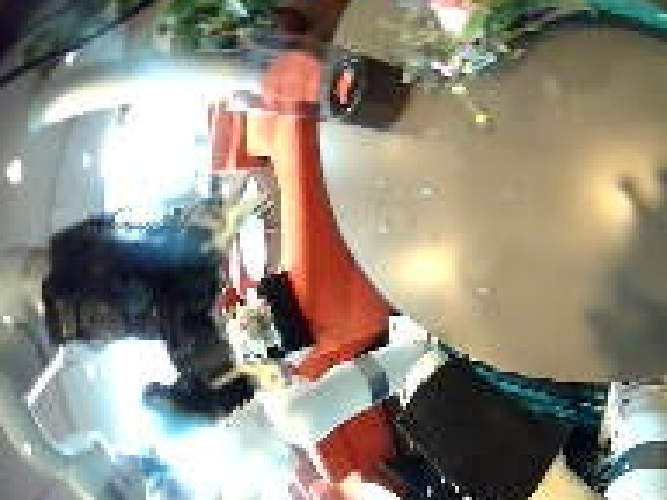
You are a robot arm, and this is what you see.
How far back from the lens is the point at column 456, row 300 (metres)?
roughly 0.344 m
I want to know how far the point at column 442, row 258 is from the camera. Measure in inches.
roughly 14.3 in
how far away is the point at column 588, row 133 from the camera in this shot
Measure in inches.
roughly 7.2 in
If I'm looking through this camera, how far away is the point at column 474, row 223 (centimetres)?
roughly 31.5 cm
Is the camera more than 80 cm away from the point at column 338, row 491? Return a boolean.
true
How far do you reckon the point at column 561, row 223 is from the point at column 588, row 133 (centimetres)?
roughly 10.7 cm
